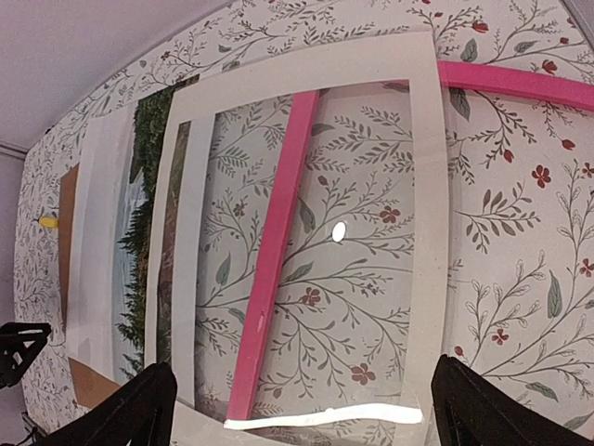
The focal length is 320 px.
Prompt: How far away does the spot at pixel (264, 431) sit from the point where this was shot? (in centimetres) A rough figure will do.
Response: 25 centimetres

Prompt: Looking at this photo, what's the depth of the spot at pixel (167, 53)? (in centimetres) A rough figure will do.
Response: 40 centimetres

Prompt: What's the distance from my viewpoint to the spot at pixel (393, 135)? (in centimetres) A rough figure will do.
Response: 24 centimetres

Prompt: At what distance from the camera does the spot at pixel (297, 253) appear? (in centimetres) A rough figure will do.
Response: 26 centimetres

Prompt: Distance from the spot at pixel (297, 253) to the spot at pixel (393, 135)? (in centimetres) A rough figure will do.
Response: 13 centimetres

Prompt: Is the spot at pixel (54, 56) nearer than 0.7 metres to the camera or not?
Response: yes

